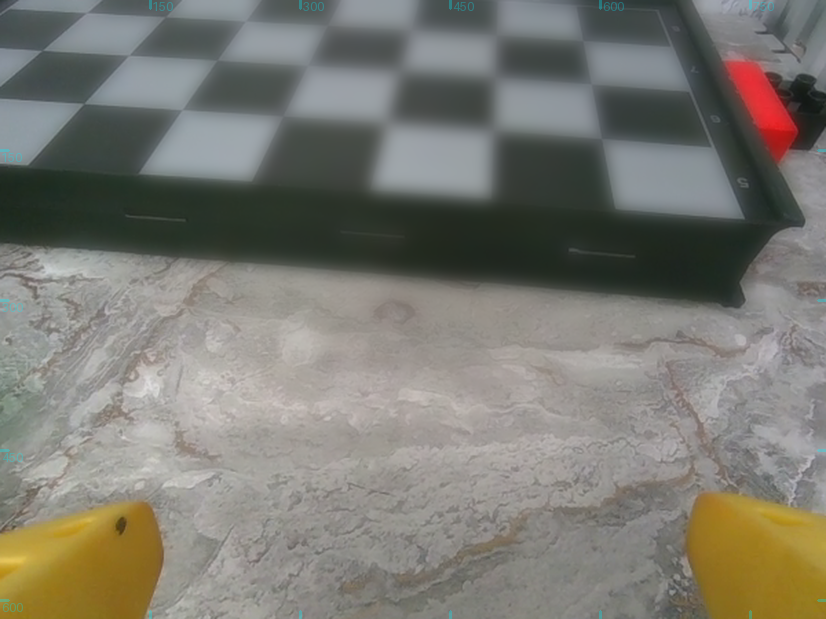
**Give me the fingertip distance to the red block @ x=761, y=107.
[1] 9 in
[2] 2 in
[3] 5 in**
[1] 9 in

